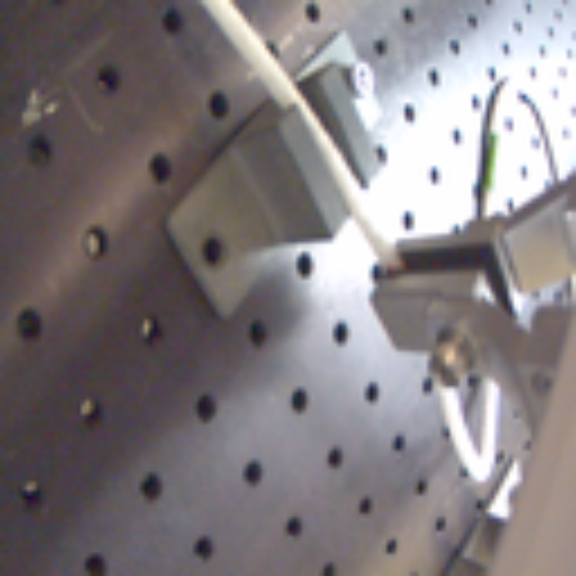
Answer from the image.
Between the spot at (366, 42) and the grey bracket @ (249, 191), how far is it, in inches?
~2.9 in
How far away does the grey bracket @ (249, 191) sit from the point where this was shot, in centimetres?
~14.4 cm
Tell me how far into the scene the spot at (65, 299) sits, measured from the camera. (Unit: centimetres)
~11.6 cm
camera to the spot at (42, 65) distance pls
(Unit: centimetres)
~10.9 cm
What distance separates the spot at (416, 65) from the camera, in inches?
~7.5 in
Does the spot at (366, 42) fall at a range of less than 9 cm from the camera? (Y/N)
N
